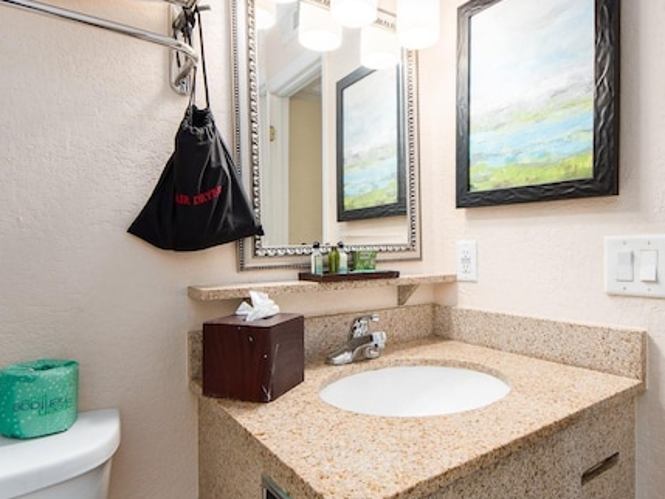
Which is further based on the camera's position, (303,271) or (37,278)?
(303,271)

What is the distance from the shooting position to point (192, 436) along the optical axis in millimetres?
963

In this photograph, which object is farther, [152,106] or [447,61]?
[447,61]

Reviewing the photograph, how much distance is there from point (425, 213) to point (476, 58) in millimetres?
468

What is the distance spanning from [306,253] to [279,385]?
14.9 inches

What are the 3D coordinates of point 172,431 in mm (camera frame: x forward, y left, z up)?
(939, 342, -389)

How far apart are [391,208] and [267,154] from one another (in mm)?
417

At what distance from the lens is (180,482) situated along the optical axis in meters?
0.95

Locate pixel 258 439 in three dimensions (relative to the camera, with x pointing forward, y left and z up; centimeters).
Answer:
(65, 11, -28)

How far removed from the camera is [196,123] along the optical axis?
0.90m

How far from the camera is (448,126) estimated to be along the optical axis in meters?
1.27

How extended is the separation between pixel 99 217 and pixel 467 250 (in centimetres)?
93

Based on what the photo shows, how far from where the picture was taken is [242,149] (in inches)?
39.1

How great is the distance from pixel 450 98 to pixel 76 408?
47.0 inches

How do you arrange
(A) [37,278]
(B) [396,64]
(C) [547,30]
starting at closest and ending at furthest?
(A) [37,278], (C) [547,30], (B) [396,64]

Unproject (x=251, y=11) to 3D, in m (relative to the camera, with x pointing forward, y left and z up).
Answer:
(1.00, 0.19, 0.57)

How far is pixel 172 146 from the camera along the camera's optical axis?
93 centimetres

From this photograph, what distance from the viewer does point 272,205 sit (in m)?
1.04

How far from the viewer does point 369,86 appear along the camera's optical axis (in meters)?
1.23

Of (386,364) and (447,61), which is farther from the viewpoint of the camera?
(447,61)

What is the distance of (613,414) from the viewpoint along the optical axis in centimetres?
82

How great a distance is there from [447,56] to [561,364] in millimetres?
918

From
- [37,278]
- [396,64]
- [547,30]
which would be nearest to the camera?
[37,278]
